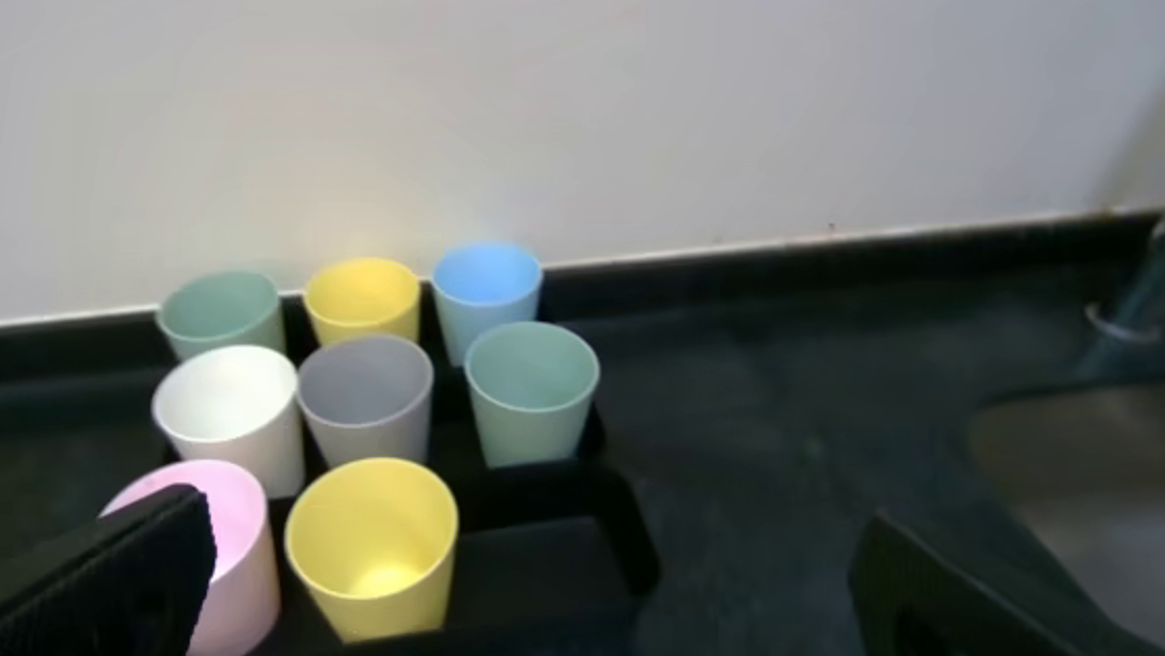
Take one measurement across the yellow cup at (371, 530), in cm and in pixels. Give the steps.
Physical span ≈ 8.2 cm
Endpoints: (371, 458), (371, 640)
Span in pixels = 640 - 458 = 182 px
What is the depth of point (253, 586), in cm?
30.6
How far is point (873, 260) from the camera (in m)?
0.568
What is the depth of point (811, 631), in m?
0.355
